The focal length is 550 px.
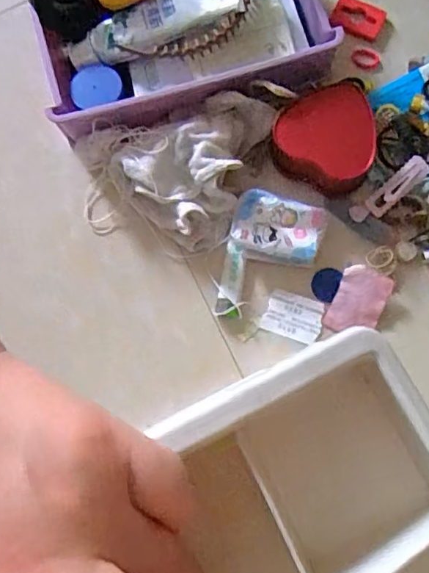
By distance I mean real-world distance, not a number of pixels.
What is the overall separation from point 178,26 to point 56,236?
0.22 meters

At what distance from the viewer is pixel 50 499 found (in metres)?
0.16

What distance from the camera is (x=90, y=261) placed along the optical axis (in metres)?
0.53

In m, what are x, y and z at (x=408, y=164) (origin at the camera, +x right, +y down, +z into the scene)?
(0.177, -0.111, 0.497)

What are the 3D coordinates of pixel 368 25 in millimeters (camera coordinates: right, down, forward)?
(152, -257, 537)

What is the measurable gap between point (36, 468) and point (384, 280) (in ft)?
1.28

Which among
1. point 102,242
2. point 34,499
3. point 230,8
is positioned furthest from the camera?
point 102,242

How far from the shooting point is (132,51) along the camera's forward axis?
19.44 inches

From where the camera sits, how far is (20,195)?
1.810 feet

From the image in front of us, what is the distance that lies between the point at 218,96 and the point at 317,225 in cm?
14.4

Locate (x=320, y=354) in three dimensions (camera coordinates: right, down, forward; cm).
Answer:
(4.1, 2.6, 21.2)

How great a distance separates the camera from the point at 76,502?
6.24 inches

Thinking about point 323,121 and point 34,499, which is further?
point 323,121

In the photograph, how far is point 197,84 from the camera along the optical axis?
48.3 centimetres

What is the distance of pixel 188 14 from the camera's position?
475 mm

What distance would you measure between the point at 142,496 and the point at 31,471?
0.04 metres

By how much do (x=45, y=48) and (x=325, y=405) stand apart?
46.7cm

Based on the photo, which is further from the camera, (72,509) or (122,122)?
(122,122)

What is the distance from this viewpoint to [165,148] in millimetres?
488

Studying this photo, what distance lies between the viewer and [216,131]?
483 millimetres

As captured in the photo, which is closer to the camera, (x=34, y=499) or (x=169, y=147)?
(x=34, y=499)

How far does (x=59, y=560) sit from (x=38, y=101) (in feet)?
1.63

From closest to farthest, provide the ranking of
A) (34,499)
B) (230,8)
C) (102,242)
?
(34,499), (230,8), (102,242)
